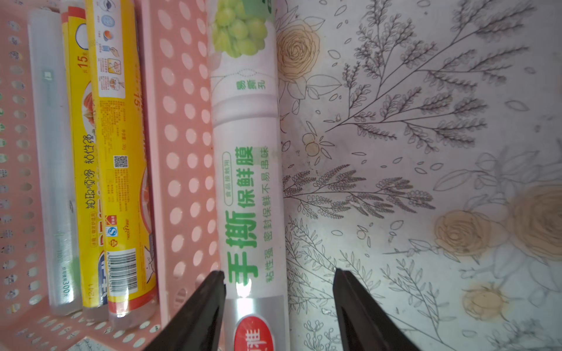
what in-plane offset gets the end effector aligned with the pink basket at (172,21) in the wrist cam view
left by 6.3 centimetres, then up by 11.1 centimetres
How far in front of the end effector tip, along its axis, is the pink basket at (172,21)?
around 7.9 centimetres
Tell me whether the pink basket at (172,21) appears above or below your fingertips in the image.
above
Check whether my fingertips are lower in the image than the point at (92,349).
no
